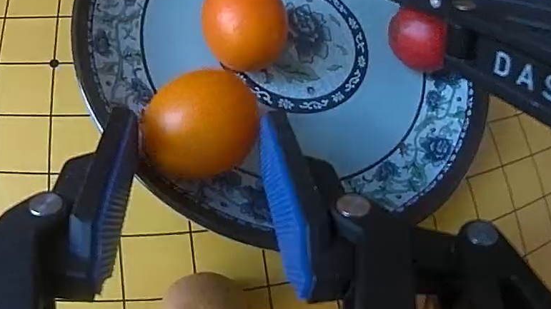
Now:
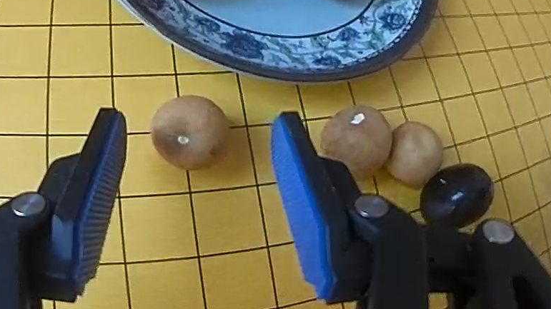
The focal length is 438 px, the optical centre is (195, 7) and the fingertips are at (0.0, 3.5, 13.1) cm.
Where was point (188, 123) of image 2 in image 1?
out of view
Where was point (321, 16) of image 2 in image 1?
[356, 151]
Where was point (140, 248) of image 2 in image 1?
out of view
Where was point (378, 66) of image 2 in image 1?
[417, 218]
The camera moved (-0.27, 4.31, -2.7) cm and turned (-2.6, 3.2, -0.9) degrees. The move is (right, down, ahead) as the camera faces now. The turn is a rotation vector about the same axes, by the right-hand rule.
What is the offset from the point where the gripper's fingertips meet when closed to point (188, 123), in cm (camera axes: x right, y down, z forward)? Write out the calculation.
Same point in image 1: out of view, so can't triangulate
Depth ≈ 12.7 cm
Right of the camera = (x − centre x) × depth ÷ focal length = (188 − 195) × 12.7 ÷ 438 = -0.2 cm
Down from the camera = (y − centre y) × depth ÷ focal length = (123 − 7) × 12.7 ÷ 438 = 3.4 cm
From the fingertips = (right, down, depth) − fingertips = (-0.2, 3.4, 12.7) − (0.0, 3.5, 13.1) = (-0.2, -0.1, -0.4) cm
Would closing now pinch that exact spot? yes
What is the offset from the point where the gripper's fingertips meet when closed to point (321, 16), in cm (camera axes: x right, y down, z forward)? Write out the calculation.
Same point in image 1: (356, 151)
Lens distortion: too large to triangulate
Depth ≈ 17.9 cm
Right of the camera ≈ 5.3 cm
Down from the camera ≈ 0.4 cm
From the fingertips = (right, down, depth) − fingertips = (5.3, 0.4, 17.9) − (0.0, 3.5, 13.1) = (5.3, -3.1, 4.8) cm
Would closing now pinch that exact spot? no
